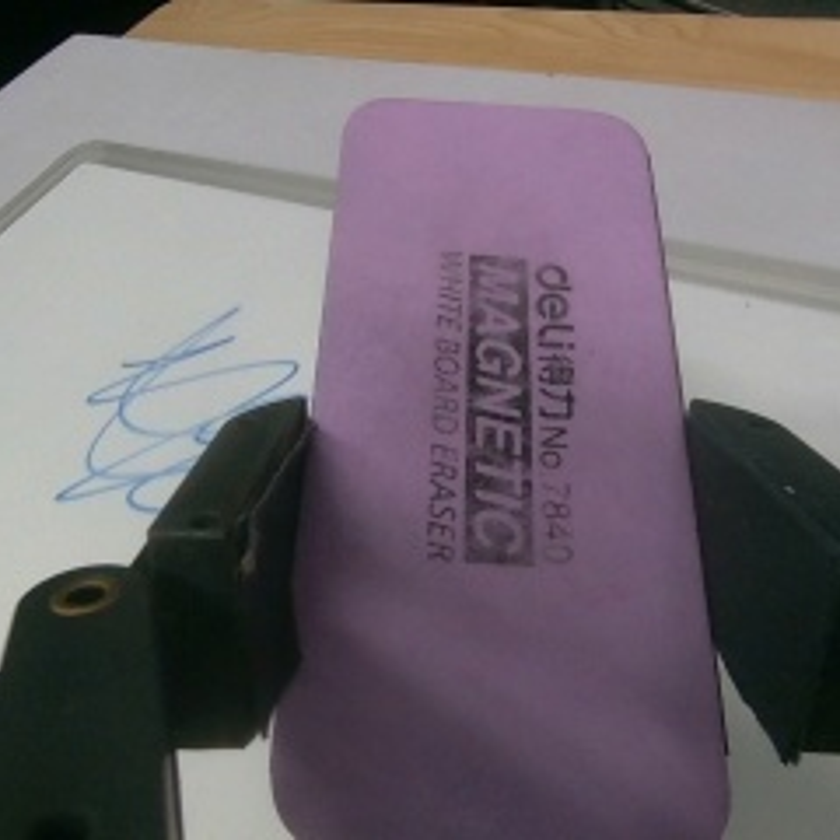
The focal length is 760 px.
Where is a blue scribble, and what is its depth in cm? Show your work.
Position in the image: (187, 390)
Edge pixels: (77, 498), (233, 347)
Apparent span = sqrt((233 - 77)^2 + (498 - 347)^2) = 217 px
Physical span ≈ 7.8 cm
Distance = focal length * physical span / apparent span = 760 * 7.8 / 217 = 27.3 cm
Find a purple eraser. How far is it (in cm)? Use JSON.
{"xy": [498, 708], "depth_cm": 7.6}
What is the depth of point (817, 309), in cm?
23.4
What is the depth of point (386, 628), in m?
0.079
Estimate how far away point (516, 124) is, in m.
0.101
